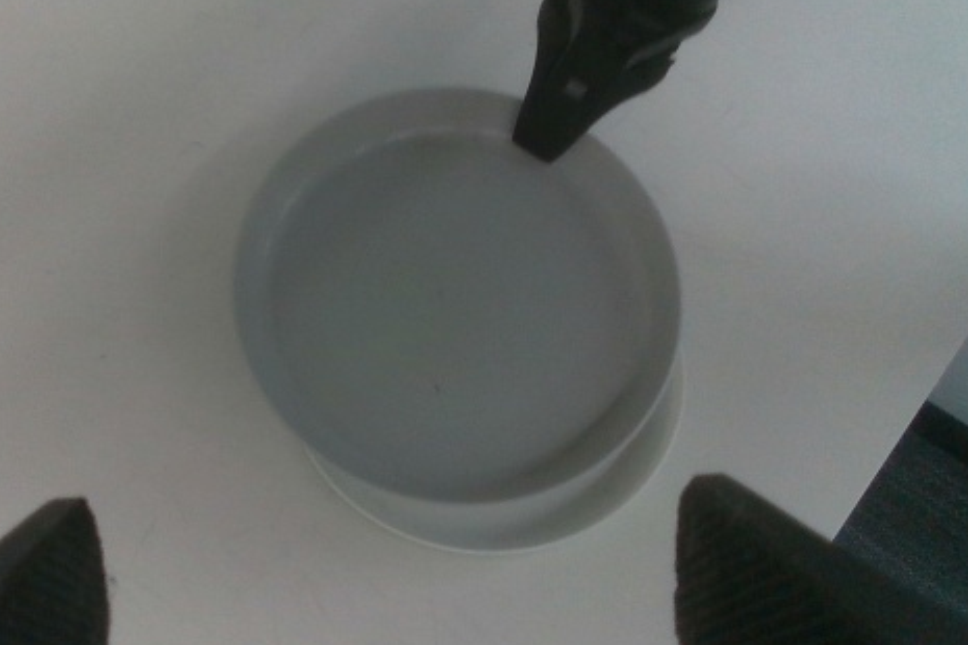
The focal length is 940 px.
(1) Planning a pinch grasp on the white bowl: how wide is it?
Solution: 21.7 centimeters
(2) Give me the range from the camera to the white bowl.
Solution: 41.7 centimeters
